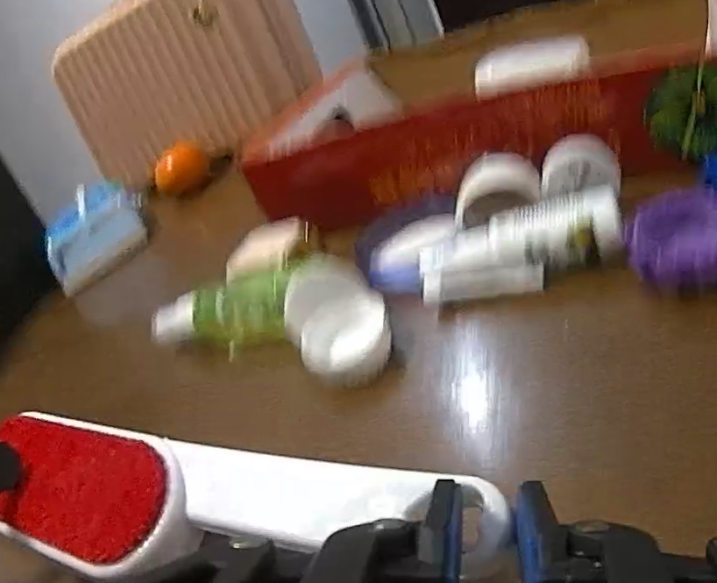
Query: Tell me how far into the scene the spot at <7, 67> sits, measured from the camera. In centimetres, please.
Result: Close to 335.7 centimetres.
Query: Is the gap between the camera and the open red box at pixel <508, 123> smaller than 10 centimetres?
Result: Nope.
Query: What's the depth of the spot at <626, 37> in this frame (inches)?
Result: It's about 18.8 inches away.
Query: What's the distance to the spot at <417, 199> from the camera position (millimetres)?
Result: About 390 millimetres.
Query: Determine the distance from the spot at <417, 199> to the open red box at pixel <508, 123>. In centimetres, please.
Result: Around 7.7 centimetres, point to point.
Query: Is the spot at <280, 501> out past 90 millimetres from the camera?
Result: Yep.
